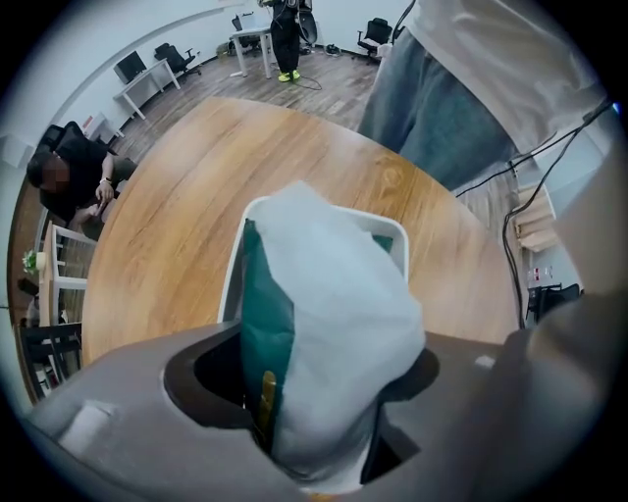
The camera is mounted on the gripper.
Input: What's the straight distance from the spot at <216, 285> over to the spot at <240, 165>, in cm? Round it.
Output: 17
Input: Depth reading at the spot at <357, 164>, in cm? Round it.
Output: 20
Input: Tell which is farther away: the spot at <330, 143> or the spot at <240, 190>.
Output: spot at <330, 143>
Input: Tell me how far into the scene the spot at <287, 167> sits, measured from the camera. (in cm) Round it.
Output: 19
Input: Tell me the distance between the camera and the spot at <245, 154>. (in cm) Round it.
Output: 19
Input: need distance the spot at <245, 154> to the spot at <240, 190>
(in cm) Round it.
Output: 7
